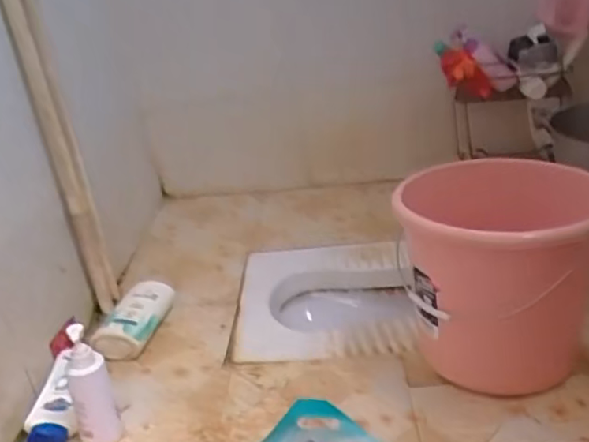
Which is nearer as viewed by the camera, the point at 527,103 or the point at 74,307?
the point at 74,307

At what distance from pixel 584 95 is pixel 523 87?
135 millimetres

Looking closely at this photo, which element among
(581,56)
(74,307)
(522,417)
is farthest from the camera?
(581,56)

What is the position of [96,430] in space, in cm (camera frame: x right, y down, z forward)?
(-29.6, 31.3, 91.3)

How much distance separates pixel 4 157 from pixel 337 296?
0.731 meters

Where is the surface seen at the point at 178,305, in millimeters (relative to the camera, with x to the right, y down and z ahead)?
(-244, 179, 1280)

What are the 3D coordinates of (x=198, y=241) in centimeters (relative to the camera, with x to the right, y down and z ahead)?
(-24.6, 5.1, 155.3)

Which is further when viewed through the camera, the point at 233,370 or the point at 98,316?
the point at 98,316

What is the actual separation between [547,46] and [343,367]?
82.1cm

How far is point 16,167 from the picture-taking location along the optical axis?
1.051m

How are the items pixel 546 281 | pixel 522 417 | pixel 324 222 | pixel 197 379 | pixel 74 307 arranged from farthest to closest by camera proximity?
pixel 324 222
pixel 74 307
pixel 197 379
pixel 522 417
pixel 546 281

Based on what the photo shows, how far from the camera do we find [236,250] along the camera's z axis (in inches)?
58.61

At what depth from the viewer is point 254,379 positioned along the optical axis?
1.038 metres

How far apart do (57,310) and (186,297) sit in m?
0.273

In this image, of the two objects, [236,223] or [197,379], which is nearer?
[197,379]

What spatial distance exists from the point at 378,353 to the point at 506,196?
1.148ft

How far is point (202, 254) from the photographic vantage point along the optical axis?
4.911ft

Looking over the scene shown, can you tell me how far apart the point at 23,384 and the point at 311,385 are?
0.471 meters

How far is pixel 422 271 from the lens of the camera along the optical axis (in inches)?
35.64

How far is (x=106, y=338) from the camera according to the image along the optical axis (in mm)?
1113

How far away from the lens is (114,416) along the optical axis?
932mm

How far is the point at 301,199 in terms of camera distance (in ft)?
5.640

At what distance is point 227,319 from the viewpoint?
121.8 centimetres
